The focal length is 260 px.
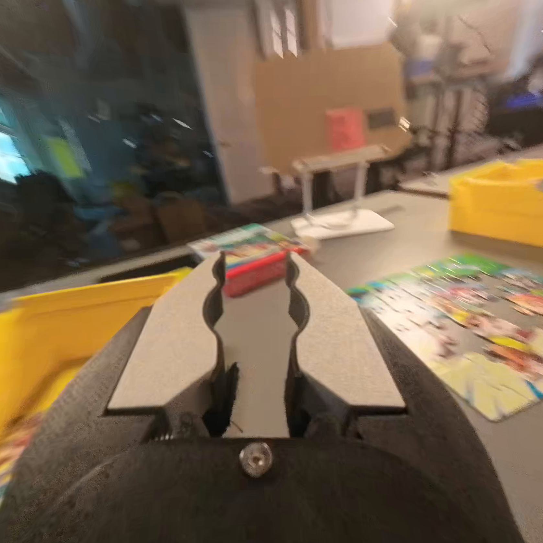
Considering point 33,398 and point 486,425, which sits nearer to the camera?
point 486,425

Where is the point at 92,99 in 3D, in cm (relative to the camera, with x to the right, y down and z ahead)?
(-244.7, -233.0, 352.9)

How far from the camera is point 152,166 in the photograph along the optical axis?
3.92 metres

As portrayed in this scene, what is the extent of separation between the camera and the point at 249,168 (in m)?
4.22

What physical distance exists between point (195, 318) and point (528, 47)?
7342 mm

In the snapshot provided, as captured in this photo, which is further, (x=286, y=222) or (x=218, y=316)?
(x=286, y=222)

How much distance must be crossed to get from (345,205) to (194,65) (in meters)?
3.91

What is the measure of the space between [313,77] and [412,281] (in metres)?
0.48

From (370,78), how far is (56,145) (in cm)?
470.5

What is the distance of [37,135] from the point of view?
3.56 metres

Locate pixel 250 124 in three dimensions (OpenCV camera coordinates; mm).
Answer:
(-330, -2193, 3998)

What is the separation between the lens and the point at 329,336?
83 millimetres

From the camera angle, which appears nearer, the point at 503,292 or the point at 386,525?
the point at 386,525

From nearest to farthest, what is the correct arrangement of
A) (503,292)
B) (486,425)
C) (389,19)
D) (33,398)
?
(486,425) < (33,398) < (503,292) < (389,19)

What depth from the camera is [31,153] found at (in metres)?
3.59

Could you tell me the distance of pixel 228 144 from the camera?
396.7 cm

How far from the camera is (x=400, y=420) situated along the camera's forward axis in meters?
0.06

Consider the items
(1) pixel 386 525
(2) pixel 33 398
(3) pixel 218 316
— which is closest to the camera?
(1) pixel 386 525

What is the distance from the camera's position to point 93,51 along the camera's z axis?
3.36m

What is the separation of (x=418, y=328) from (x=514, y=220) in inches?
12.80

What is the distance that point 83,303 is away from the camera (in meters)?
0.33

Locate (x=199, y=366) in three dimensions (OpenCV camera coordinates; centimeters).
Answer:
(-2.0, 2.6, 7.0)

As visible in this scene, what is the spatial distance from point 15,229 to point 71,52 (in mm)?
2384
